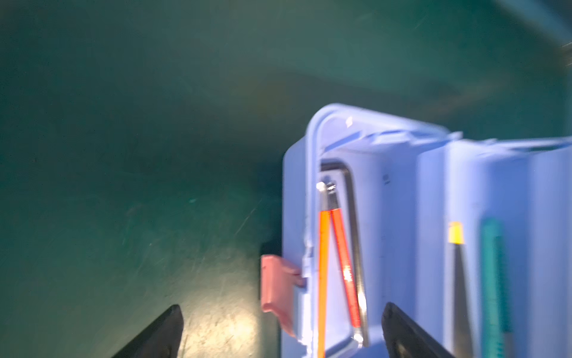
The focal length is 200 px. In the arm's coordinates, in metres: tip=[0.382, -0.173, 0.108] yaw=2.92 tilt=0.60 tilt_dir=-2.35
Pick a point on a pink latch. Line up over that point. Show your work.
Pink latch: at (281, 276)
Spot straight below the gripper: (243, 255)
Gap right in the picture ≈ 0.025 m
Gap up in the picture ≈ -0.010 m
Picture right, in the arm's axes = (cos(yaw), sin(yaw)) = (cos(2.92), sin(2.92)) = (-0.976, 0.220)
Picture up, in the arm's axes = (-sin(yaw), cos(yaw)) = (-0.220, -0.976)
Move = gap right × picture right + gap up × picture up = 0.025 × (-0.976, 0.220) + (-0.010) × (-0.220, -0.976) = (-0.022, 0.015) m
New position = tip + move = (0.382, -0.173) + (-0.022, 0.015) = (0.360, -0.158) m
Length of the move = √((-0.022)² + 0.015²) = 0.027 m
Lined up already (within 0.02 m)? 0.027 ≥ 0.02, so no
